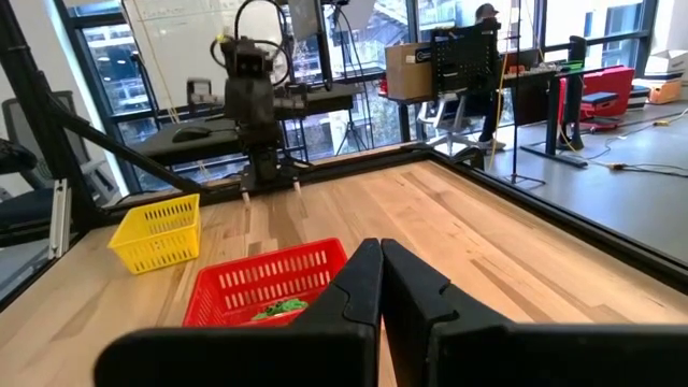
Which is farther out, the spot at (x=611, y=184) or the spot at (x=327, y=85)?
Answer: spot at (x=611, y=184)
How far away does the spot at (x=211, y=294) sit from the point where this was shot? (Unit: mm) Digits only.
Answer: 358
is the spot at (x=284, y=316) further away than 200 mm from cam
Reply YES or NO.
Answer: YES
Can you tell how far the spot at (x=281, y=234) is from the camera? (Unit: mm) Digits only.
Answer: 549
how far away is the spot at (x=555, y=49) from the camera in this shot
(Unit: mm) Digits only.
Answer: 4111
